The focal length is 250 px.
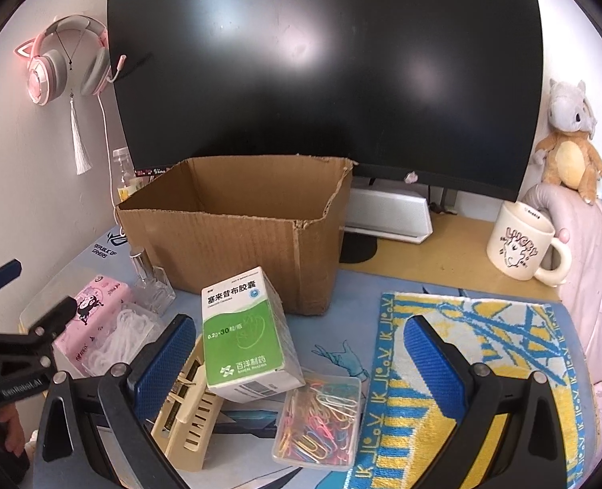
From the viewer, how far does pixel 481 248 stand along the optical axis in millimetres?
311

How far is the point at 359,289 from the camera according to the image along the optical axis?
0.838 feet

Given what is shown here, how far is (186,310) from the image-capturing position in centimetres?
23.1

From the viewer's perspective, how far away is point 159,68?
23.4 cm

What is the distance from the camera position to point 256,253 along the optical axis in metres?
0.175

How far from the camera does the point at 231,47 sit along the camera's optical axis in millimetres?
211

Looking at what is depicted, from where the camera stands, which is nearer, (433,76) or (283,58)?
(433,76)

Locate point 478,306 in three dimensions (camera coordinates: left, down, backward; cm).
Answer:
(-19.7, 6.9, -21.5)

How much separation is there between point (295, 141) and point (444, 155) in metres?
0.183

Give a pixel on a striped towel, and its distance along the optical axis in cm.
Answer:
[497, 360], 15.7 cm

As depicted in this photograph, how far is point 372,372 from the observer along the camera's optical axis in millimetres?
173

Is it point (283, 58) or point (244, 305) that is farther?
point (283, 58)

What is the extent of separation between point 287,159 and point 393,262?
0.598ft

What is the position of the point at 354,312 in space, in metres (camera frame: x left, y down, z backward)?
(-0.052, 0.066, -0.229)

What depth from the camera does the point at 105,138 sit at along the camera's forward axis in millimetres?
317

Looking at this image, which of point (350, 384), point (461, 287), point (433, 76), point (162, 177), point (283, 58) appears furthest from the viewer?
point (162, 177)

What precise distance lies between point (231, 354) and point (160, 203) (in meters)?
0.246

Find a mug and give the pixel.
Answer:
(523,246)

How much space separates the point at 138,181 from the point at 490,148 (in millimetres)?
556
